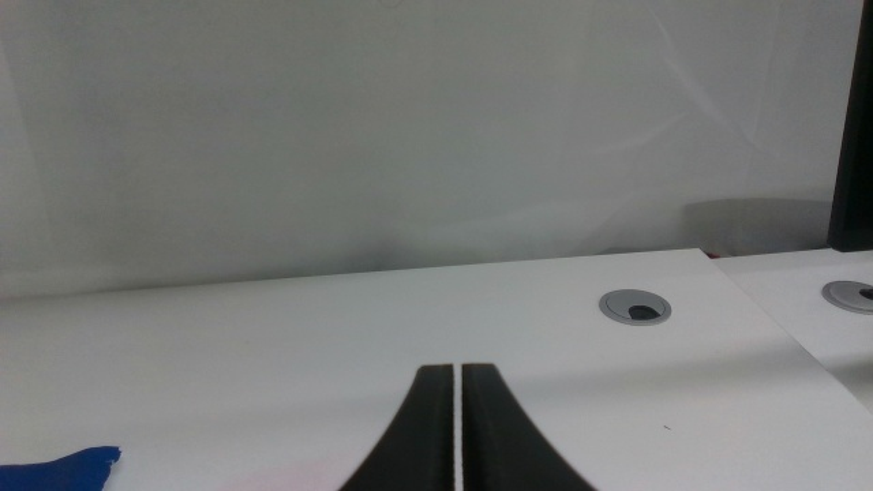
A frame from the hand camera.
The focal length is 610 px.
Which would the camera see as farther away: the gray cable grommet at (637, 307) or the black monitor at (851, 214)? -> The gray cable grommet.
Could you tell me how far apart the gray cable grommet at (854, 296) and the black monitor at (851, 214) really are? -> 16.1 centimetres.
